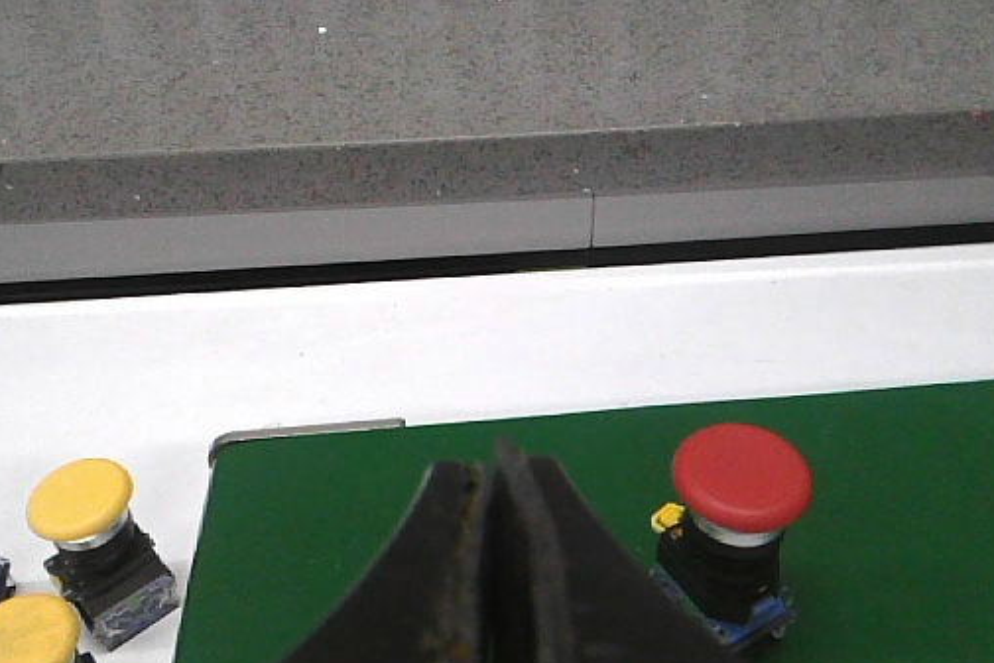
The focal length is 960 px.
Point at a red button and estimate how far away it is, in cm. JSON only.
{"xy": [743, 477], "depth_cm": 28.2}
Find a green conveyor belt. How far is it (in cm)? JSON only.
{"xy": [951, 551], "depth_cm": 34.1}
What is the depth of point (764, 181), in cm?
55.7
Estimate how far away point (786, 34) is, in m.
0.61
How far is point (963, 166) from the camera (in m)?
0.55
